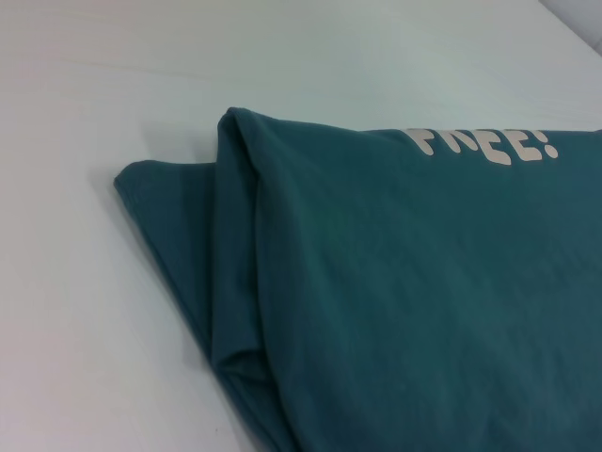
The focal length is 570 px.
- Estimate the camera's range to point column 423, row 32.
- Point column 423, row 32 sits about 24.5 inches away.
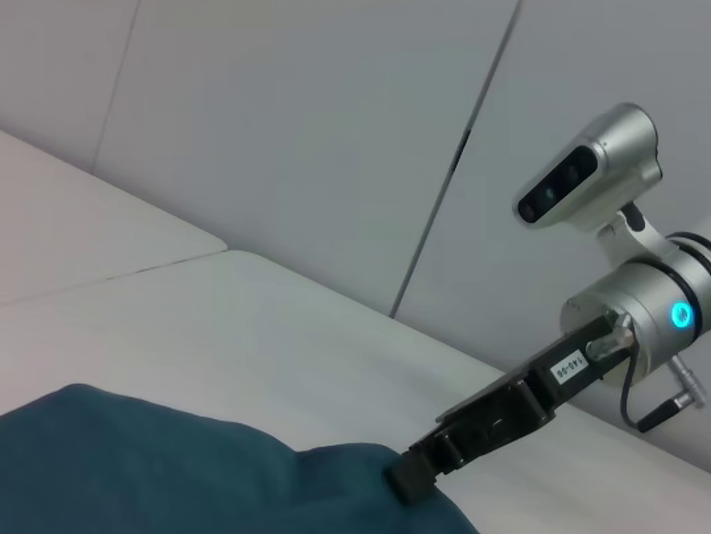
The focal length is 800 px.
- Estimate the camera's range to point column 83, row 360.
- Point column 83, row 360 sits about 20.2 inches away.
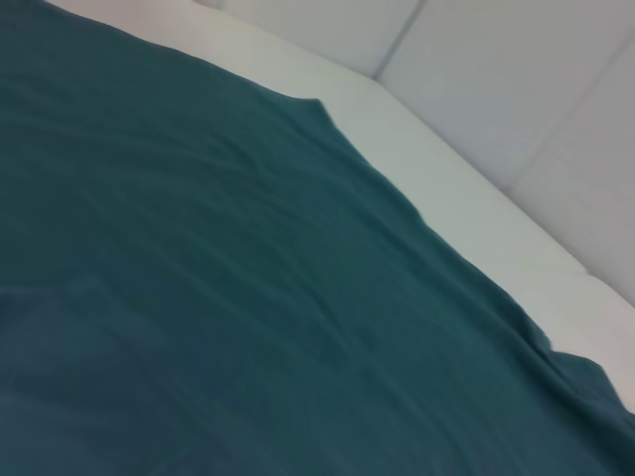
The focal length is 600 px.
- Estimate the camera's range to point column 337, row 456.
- Point column 337, row 456 sits about 11.1 inches away.
